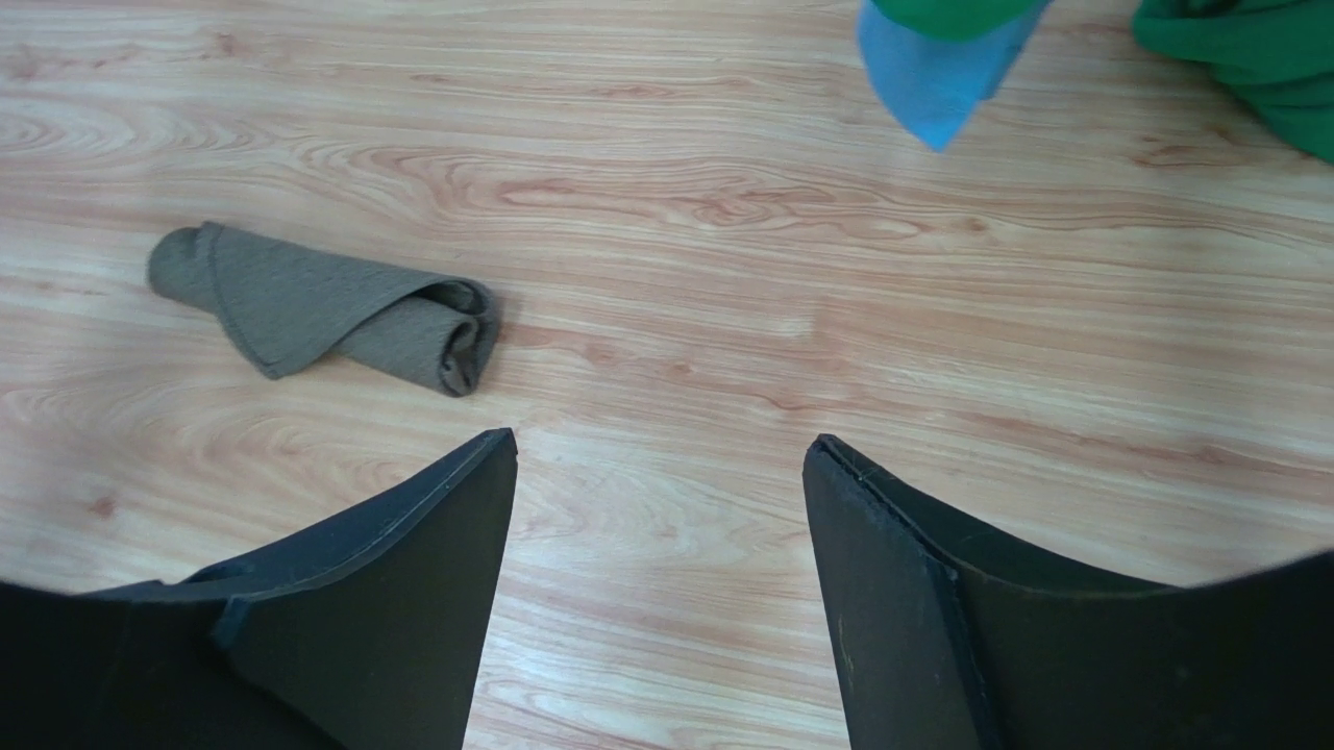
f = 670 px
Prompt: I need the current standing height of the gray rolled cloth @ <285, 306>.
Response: 2.8 centimeters

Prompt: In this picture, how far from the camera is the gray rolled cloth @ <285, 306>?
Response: 42.6 centimeters

